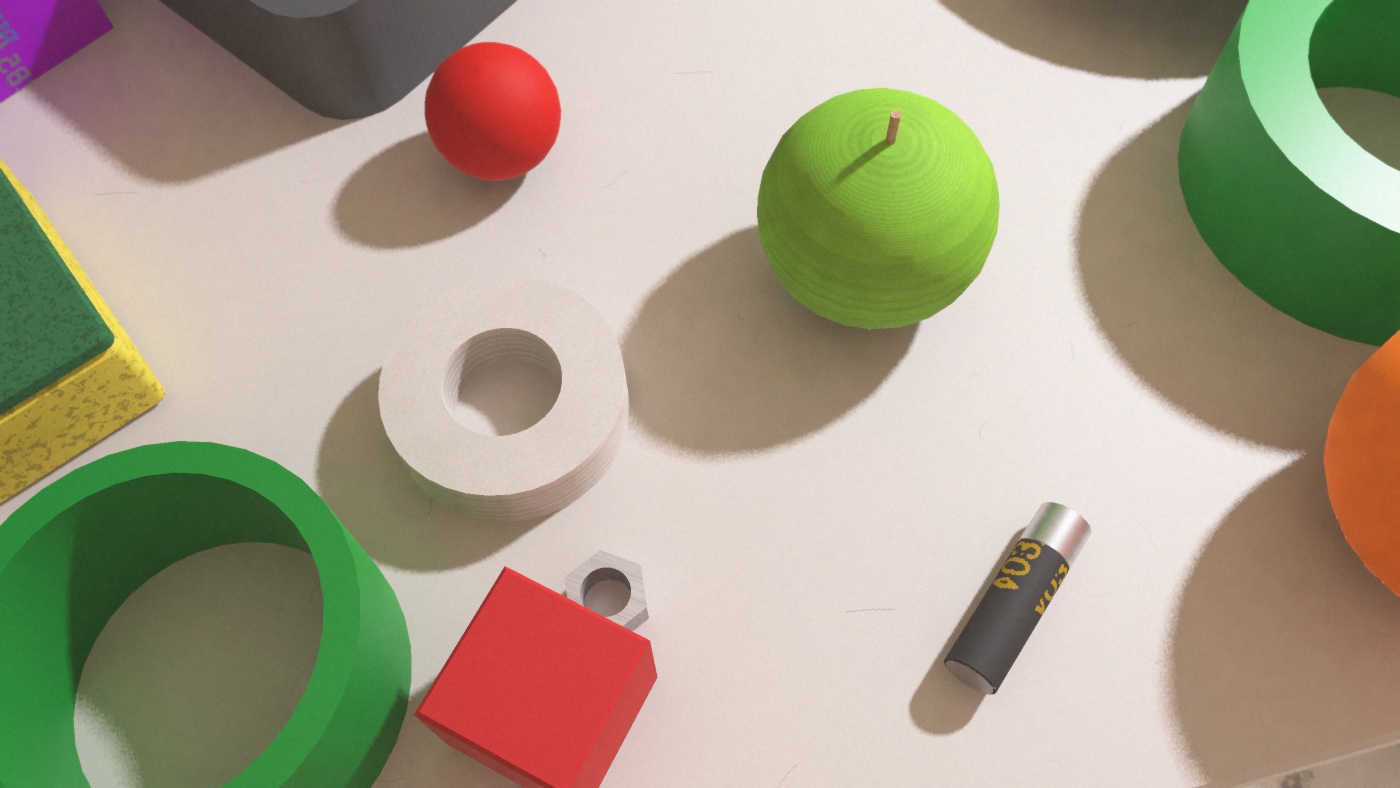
In this image, the depth of the battery near [1018, 597] is roughly 29cm.
Straight-line distance, the spot at pixel [263, 520] to the battery near [1018, 597]: 19cm.
The nut near [611, 571] is farther from the camera than the cube near [540, 687] by 4cm.
The camera sees the ball near [492, 111] at a depth of 33cm.
The depth of the spot at pixel [395, 180] is 37cm.
The spot at pixel [155, 536] is at a depth of 30cm.
Of the two, the spot at pixel [263, 520] and the spot at pixel [43, 3], the one nearest the camera is the spot at pixel [263, 520].
